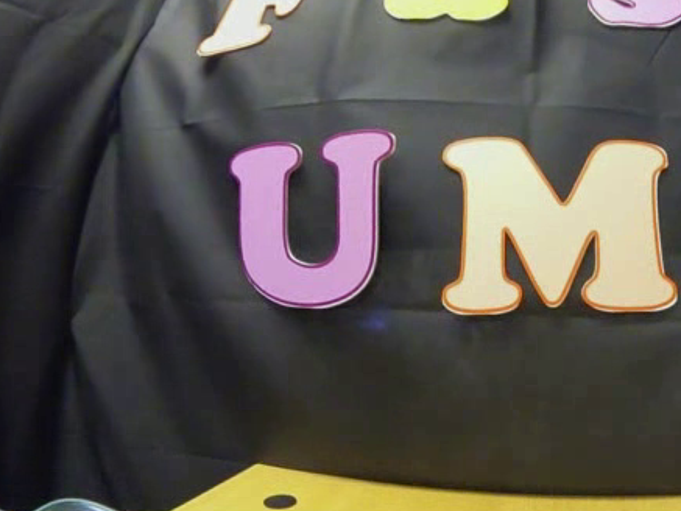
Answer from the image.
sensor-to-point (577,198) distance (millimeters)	758
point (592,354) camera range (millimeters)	705
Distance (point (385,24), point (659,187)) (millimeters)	651
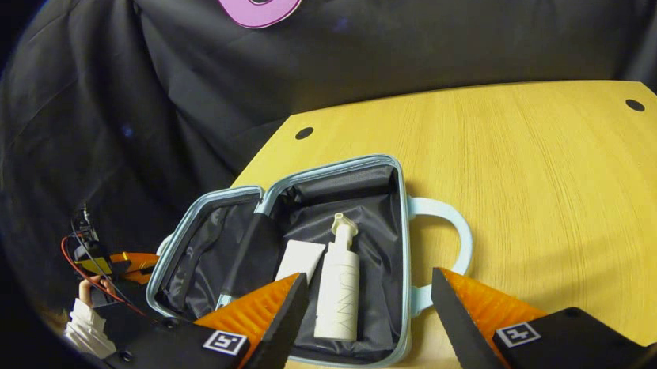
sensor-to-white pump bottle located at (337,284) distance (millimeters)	290
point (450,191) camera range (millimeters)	368
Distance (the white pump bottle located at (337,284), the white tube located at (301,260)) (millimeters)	105
